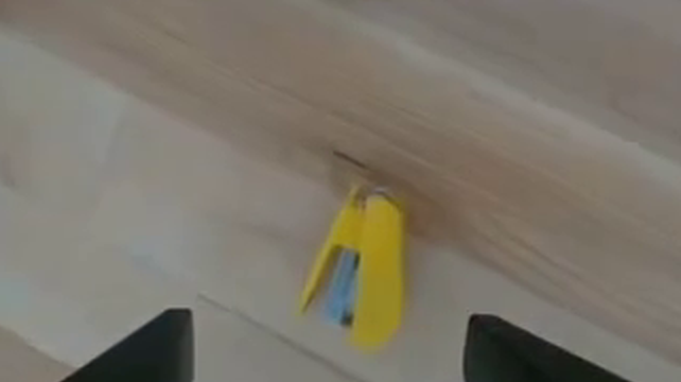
Q: Say how far the tool tip is from the small yellow plastic stapler @ 355,268. No need to be exact. Don't use digits.
A: Seven centimetres.
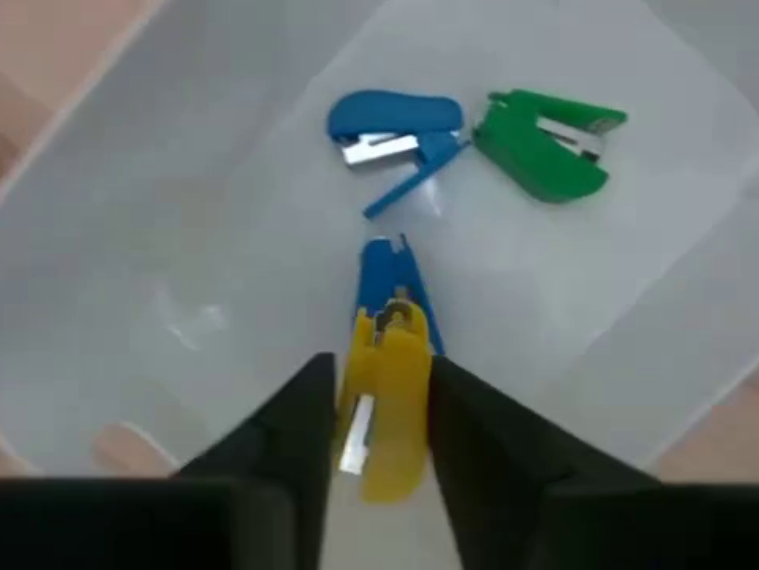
Q: Say how far the tool tip is from the small white tub @ 65,269. No need to be exact. Don't use digits.
A: Eight centimetres.
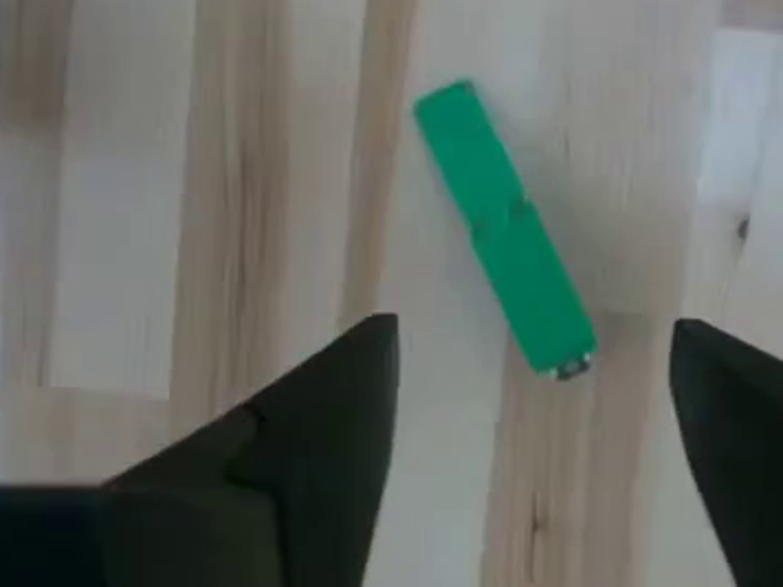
Q: Say how far the tool tip is from the stapler. No need to be exact. Don't use digits.
A: Six centimetres.
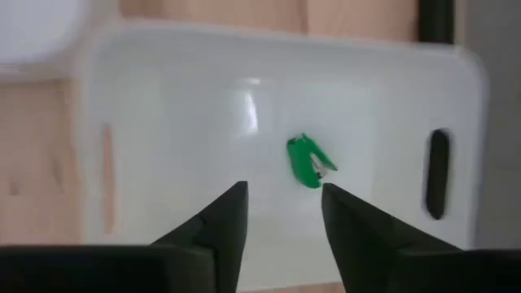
Q: Say how far the tool tip is from the small green staple remover. No need to be exact. Don't use digits.
A: Nine centimetres.
